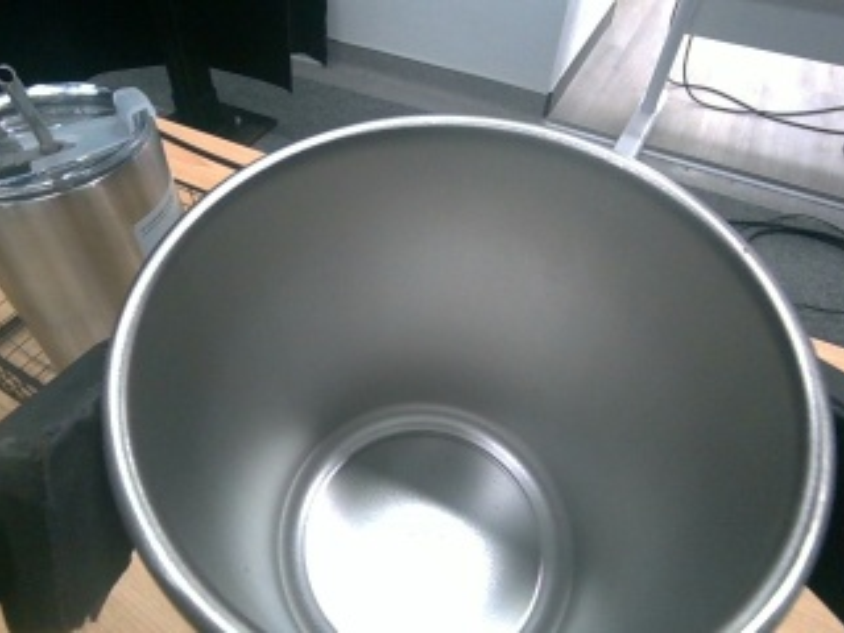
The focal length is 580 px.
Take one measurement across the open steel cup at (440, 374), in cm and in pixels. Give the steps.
True size ≈ 8.1 cm
Edges: (106, 374), (818, 374)
Size in pixels = 818 − 106 = 712 px
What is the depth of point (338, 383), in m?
0.11
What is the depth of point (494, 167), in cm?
8.9
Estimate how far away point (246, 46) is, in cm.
134.3
